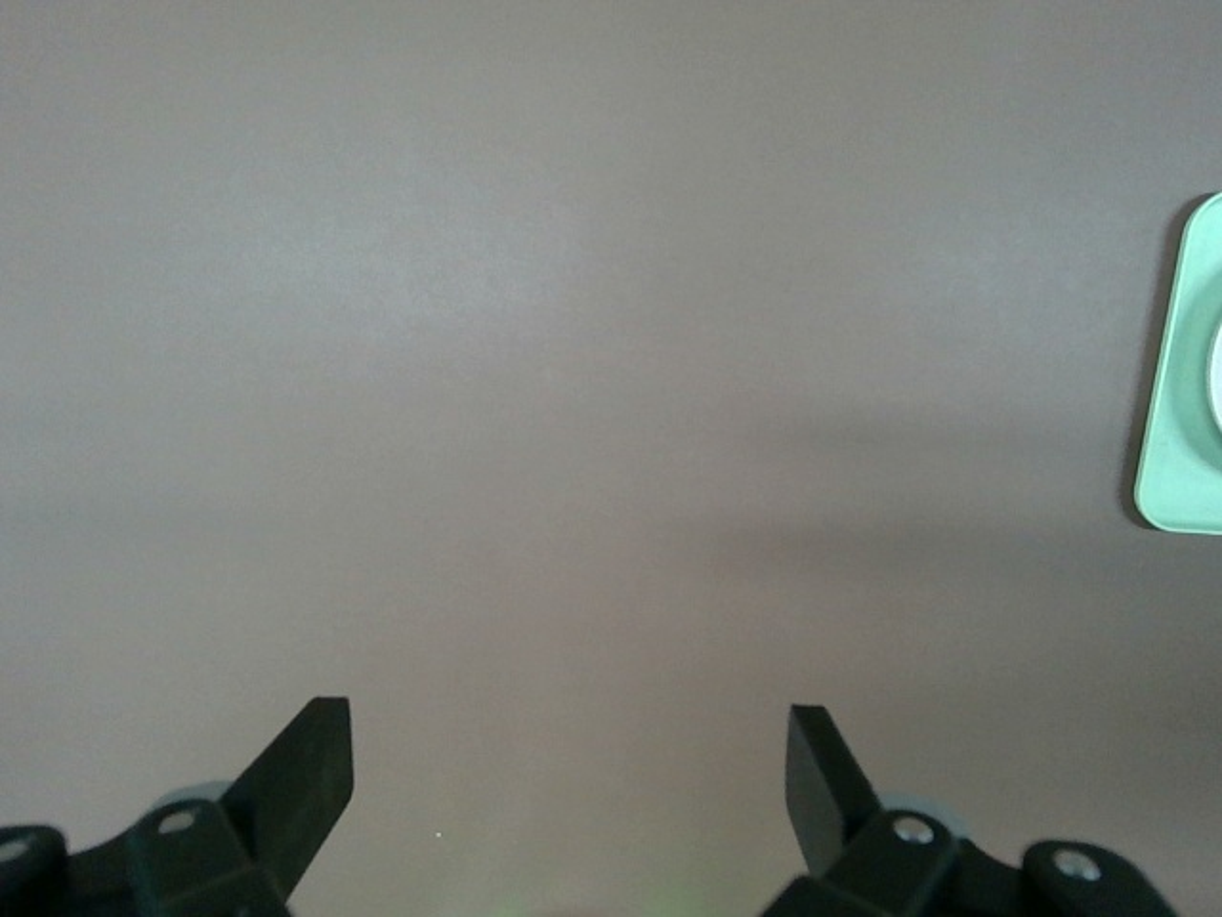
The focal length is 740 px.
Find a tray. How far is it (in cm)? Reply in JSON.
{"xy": [1179, 381], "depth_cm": 58.1}
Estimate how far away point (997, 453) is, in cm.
60.1
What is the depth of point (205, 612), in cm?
64.9
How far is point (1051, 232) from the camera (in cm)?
57.1
